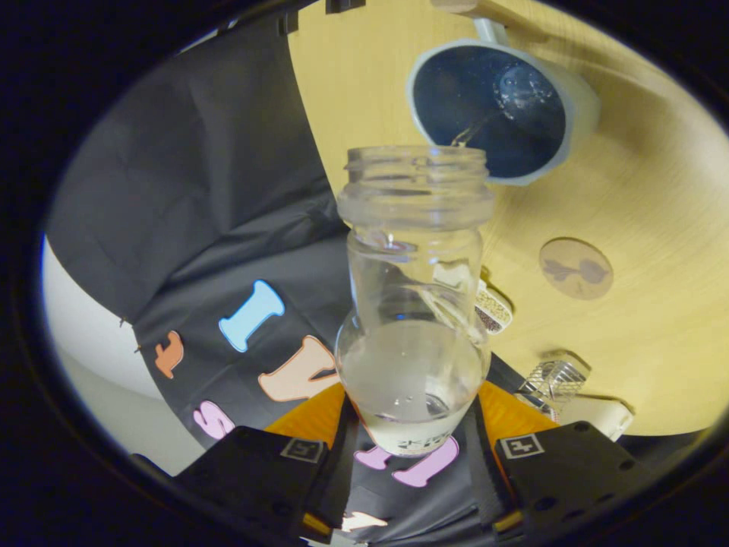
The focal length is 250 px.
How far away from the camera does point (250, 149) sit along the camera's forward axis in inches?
30.16

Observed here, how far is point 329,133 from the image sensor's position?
39.4 centimetres

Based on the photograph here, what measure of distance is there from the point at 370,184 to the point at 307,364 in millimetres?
838

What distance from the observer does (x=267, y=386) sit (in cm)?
78.2

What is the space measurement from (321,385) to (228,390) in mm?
449

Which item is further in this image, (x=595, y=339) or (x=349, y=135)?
(x=349, y=135)

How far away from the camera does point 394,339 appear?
0.258ft

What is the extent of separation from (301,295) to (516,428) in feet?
2.81

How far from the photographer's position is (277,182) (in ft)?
3.04

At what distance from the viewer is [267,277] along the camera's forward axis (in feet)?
3.03

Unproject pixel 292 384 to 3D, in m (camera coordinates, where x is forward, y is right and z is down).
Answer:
(0.767, -0.269, 0.433)

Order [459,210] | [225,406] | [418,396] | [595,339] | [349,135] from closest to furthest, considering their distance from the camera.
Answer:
[459,210] → [418,396] → [595,339] → [349,135] → [225,406]

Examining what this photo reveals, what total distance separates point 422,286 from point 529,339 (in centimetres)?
46.3

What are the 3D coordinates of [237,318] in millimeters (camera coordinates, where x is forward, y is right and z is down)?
(898, -521, 196)

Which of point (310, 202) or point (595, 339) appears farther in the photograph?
point (310, 202)

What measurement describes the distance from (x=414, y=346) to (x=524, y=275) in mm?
284

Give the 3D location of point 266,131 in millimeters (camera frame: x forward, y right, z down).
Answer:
(739, -401, -606)

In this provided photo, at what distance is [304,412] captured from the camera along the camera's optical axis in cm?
10.1

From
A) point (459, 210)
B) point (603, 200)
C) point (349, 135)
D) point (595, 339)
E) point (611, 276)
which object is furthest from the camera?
point (349, 135)

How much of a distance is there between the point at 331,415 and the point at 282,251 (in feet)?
3.00

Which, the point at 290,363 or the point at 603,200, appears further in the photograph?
the point at 290,363

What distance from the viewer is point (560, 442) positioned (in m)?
0.04

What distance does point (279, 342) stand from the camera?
0.83m
